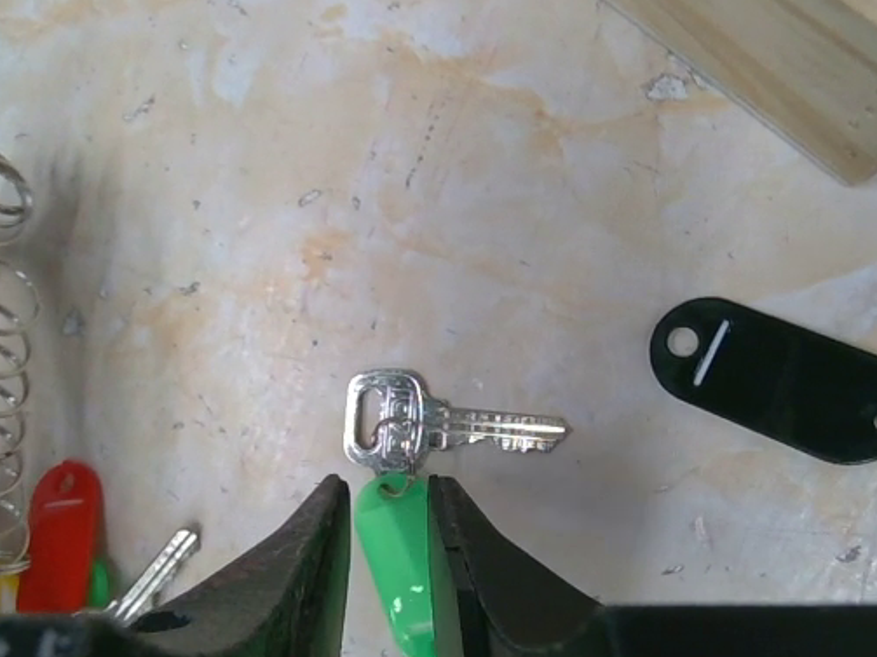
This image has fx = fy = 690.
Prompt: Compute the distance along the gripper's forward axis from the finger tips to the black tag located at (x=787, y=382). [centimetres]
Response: About 0.7cm, forward only.

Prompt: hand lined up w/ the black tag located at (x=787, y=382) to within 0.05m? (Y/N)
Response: N

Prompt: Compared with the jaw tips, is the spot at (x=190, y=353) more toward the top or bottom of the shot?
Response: The spot at (x=190, y=353) is nearer the top of the shot than the jaw tips.

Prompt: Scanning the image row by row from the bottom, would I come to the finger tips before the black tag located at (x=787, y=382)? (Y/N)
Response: Y.

